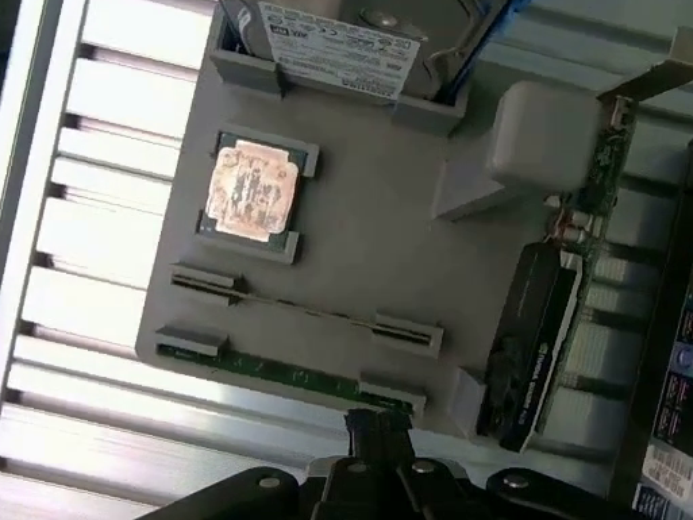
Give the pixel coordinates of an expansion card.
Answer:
(550,332)

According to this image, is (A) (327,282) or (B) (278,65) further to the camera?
(A) (327,282)

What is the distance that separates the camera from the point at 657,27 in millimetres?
301

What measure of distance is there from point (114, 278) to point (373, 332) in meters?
0.150

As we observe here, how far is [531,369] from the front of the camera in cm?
22.2

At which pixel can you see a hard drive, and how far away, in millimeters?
[347, 7], 183 millimeters

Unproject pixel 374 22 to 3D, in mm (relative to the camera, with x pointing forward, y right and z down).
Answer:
(189, 10, -84)

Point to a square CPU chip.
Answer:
[251, 189]

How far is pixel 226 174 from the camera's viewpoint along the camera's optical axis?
0.276m

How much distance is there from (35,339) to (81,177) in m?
0.095

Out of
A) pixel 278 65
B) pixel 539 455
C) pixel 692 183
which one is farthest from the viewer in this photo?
pixel 539 455

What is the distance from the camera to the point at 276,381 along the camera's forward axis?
0.266 metres

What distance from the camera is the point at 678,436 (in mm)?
265

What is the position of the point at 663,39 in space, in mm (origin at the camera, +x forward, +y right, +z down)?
(302, 180, -125)

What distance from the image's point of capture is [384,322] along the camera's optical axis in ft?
0.913

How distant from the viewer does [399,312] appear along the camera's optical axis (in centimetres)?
29.0

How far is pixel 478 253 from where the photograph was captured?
0.291m

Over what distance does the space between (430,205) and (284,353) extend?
0.113 metres

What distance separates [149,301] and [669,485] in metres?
0.287

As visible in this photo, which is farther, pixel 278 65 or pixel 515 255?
pixel 515 255
